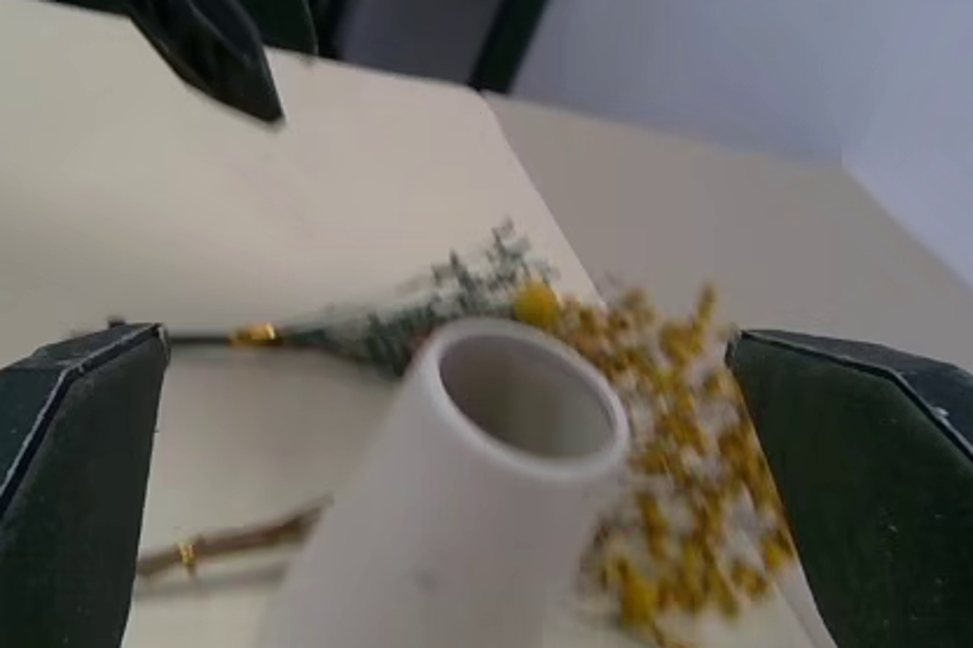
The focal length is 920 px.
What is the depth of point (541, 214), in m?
0.650
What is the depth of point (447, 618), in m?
0.240
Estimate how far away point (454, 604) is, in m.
0.238
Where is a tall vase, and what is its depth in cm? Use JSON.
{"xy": [450, 525], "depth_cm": 22.6}
